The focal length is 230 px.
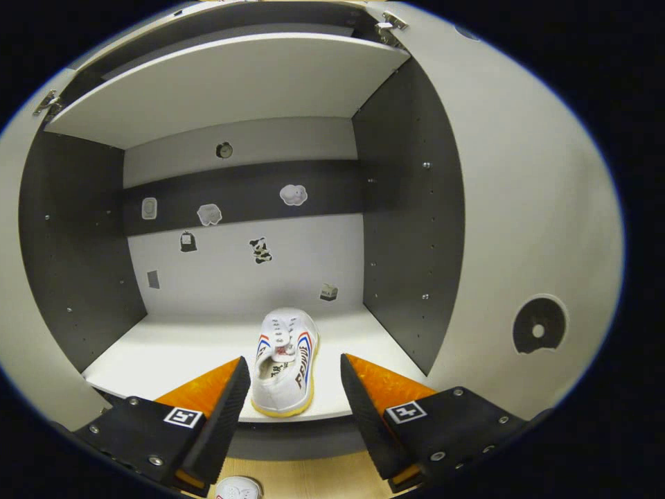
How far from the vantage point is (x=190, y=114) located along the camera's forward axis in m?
0.265

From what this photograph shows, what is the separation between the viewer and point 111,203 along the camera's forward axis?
0.273m

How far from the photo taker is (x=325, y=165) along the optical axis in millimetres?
416

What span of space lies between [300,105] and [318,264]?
36.4cm

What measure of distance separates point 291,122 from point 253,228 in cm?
26.5

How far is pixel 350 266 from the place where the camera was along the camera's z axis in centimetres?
47.0

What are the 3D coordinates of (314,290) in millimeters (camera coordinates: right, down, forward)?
(-36, 100, 464)

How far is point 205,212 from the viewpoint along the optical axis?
37.7 centimetres

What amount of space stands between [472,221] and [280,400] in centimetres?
24.3

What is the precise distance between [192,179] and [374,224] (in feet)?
1.212

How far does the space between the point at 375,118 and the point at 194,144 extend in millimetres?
352

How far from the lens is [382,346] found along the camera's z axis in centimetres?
32.2

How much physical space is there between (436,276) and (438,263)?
0.056ft

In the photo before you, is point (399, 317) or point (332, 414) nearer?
point (332, 414)

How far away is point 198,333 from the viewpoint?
1.105 feet

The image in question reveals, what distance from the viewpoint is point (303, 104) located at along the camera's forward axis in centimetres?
32.7

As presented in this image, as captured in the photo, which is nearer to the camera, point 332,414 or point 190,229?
point 332,414

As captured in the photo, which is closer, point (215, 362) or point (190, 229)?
point (215, 362)

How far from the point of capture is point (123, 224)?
31.9 cm

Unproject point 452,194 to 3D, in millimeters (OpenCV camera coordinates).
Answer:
(117, -59, 184)

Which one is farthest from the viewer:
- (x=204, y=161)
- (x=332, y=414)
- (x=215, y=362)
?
(x=204, y=161)

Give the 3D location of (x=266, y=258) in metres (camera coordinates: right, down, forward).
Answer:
(-0.131, 0.020, 0.426)

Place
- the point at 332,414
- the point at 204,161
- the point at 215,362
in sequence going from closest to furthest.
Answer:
the point at 332,414
the point at 215,362
the point at 204,161
